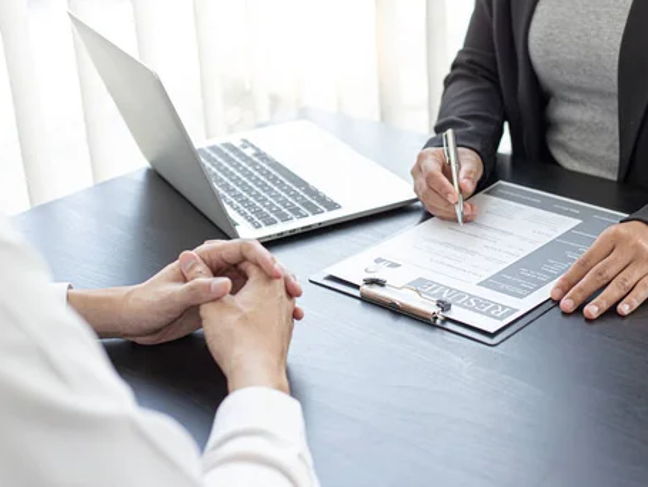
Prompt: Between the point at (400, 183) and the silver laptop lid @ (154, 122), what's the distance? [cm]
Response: 28.3 centimeters.

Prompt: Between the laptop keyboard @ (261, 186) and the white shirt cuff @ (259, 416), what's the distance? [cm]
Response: 53.3 centimeters.

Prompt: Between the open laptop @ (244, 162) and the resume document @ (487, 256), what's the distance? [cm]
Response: 38.3 centimeters.

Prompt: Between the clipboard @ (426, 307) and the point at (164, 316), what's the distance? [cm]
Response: 24.3 centimeters.

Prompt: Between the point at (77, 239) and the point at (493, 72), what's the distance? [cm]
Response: 57.5 centimeters.

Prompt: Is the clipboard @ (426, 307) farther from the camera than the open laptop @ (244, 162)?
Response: Nope.

